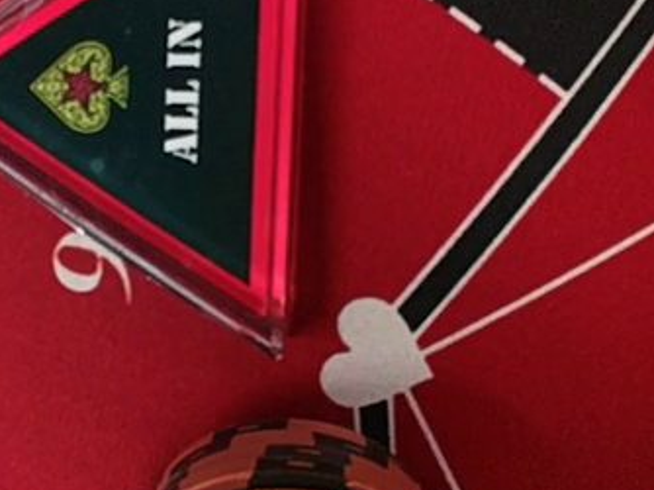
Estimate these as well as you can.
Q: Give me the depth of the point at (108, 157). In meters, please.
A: The point at (108, 157) sits about 0.087 meters away.
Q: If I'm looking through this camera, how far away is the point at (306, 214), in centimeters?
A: It's roughly 9.1 centimeters from the lens.
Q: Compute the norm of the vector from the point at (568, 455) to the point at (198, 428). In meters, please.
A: ~0.056 meters
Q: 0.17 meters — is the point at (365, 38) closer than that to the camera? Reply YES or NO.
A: YES.
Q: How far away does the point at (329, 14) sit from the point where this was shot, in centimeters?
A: About 8.7 centimeters from the camera.
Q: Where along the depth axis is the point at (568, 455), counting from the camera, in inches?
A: Around 3.7 inches.
